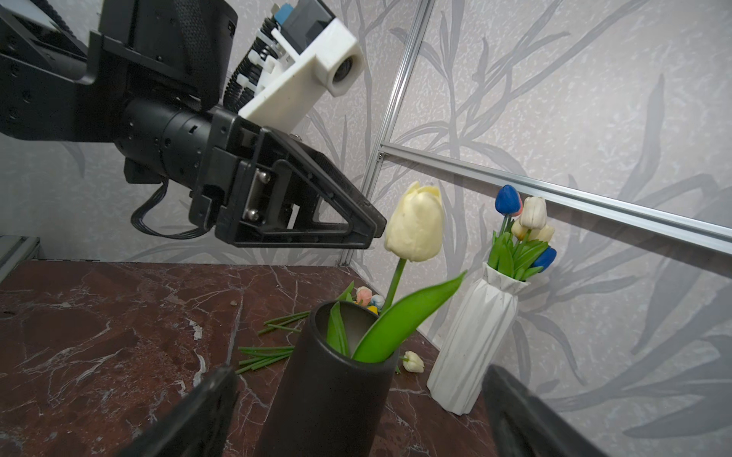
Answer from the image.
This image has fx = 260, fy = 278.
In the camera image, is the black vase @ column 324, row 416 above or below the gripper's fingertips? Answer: below
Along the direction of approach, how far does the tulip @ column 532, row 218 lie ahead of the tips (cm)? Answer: 26.6 centimeters
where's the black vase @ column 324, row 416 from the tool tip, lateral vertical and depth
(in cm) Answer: 1.9 centimeters to the left, 8.8 centimeters down and 3.6 centimeters forward
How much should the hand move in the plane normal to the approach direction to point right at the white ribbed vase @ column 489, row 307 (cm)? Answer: 21.1 centimeters to the right and 19.4 centimeters down
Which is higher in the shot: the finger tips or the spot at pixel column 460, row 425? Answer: the finger tips
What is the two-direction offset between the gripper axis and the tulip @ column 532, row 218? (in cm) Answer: 25.2 centimeters to the right and 6.1 centimeters down
